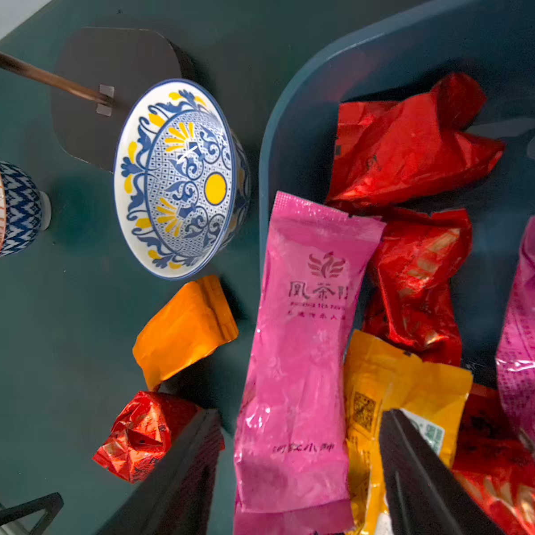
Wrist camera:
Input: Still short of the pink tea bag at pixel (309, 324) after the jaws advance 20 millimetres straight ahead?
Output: Yes
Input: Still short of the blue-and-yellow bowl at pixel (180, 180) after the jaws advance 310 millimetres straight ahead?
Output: No
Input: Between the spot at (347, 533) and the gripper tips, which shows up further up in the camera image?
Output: The gripper tips
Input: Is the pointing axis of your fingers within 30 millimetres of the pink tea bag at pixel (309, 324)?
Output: Yes
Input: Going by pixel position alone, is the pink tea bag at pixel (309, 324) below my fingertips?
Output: No
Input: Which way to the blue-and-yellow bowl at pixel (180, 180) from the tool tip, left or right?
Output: Left
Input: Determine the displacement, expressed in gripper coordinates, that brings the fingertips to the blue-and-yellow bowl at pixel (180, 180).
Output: Left 84 millimetres / up 36 millimetres / forward 180 millimetres
